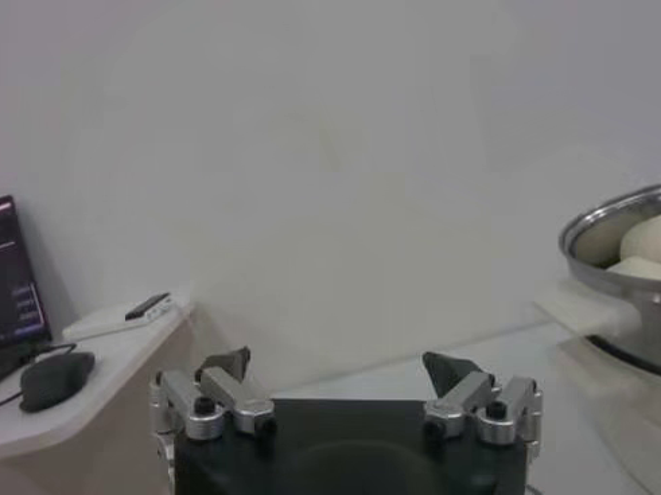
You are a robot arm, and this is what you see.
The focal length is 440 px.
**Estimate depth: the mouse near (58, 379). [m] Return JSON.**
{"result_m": 0.472}

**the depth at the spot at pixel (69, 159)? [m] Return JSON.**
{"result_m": 0.709}

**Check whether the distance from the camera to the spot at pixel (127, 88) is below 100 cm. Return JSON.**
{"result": true}

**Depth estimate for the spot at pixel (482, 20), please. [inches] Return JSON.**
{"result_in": 24.5}

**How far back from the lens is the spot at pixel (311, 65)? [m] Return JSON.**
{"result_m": 0.652}

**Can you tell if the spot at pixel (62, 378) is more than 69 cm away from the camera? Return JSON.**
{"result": false}

